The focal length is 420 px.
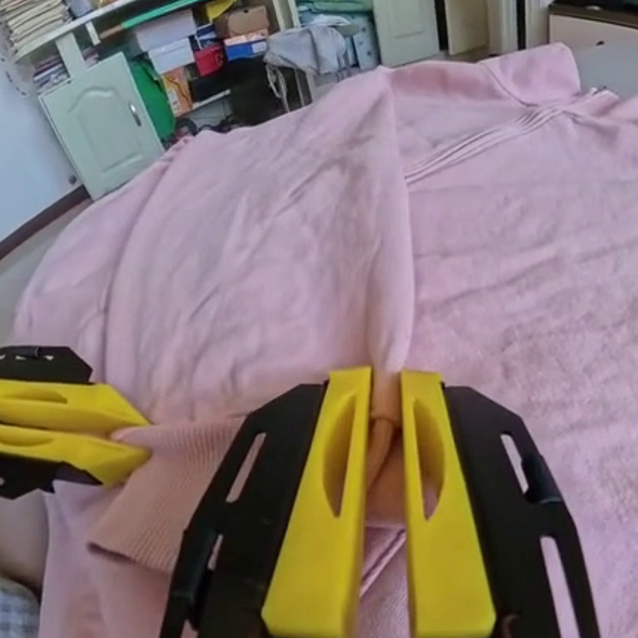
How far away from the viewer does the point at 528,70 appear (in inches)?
18.82

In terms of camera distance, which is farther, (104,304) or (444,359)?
(104,304)

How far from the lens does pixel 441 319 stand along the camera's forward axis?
0.234 metres

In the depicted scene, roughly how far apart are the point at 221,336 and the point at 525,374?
173 millimetres

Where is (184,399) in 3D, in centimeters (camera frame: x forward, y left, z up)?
(22.6, 7.6, -4.3)

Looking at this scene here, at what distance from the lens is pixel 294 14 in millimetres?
2029

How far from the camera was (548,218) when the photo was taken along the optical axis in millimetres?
277

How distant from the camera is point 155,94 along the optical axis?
2.140m

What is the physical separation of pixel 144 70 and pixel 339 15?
3.820ft

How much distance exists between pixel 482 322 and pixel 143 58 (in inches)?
106.40

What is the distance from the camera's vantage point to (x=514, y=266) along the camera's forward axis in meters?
0.250

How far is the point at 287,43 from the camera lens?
1605mm

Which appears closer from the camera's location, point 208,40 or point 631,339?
point 631,339

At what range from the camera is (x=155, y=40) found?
6.782ft

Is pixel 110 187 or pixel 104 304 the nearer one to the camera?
pixel 104 304

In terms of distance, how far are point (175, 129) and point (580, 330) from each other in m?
2.877

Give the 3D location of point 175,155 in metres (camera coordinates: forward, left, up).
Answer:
(0.497, 0.180, 0.205)

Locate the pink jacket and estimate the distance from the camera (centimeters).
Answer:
(561, 254), 24.8 centimeters
